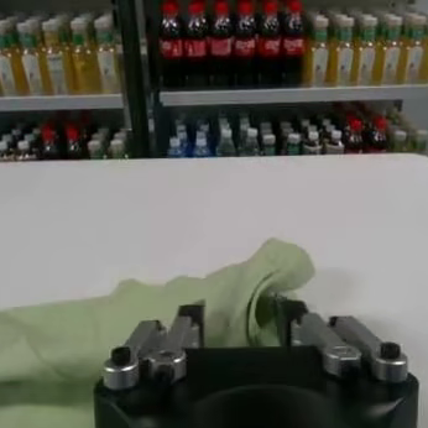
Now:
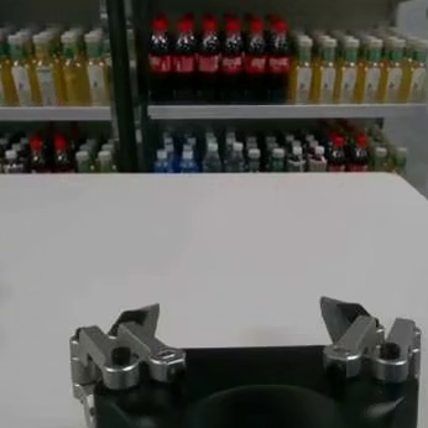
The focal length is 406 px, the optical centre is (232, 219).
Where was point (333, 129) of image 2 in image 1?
[350, 112]
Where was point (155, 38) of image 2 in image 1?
[165, 22]
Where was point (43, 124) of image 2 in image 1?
[55, 113]
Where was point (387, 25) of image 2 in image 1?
[406, 2]
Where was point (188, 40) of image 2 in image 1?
[200, 23]
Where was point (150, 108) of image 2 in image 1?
[162, 94]
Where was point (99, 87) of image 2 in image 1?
[110, 74]
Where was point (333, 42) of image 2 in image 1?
[350, 21]
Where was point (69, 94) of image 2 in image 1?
[80, 82]
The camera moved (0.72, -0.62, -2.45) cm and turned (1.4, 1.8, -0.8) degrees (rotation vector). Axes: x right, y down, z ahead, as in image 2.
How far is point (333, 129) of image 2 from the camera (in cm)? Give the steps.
Match in image 1: (350, 112)
Lens distortion: small
Corrected for the turn = (350, 112) rotated by (-1.4, -1.8, 0.8) degrees = (337, 125)
Shift in x = 337 − 333 = 4 px, too small to triangulate
Estimated depth ≈ 144.8 cm
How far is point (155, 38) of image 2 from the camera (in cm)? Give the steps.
Match in image 1: (165, 22)
Lens distortion: small
Corrected for the turn = (165, 22) rotated by (-1.4, -1.8, 0.8) degrees = (155, 32)
Shift in y = 32 − 38 = -6 px, too small to triangulate
Estimated depth ≈ 116.7 cm
